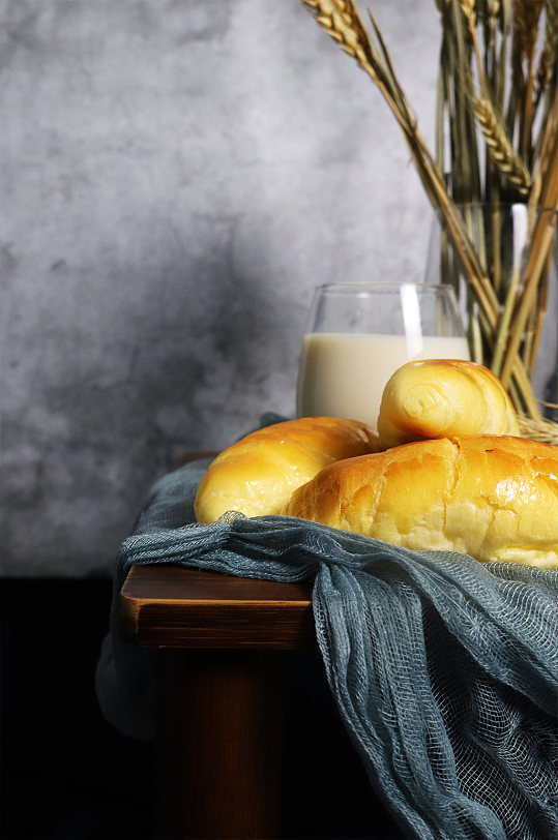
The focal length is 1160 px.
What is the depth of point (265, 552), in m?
0.467
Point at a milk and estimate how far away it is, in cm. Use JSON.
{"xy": [360, 370], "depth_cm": 62.7}
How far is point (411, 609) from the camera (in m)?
0.439
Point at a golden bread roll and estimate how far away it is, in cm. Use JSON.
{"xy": [276, 465], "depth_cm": 50.3}
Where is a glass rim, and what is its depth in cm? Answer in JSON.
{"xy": [383, 286], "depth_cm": 62.8}
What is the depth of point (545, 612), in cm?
43.8
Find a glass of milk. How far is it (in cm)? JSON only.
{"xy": [371, 342], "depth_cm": 62.4}
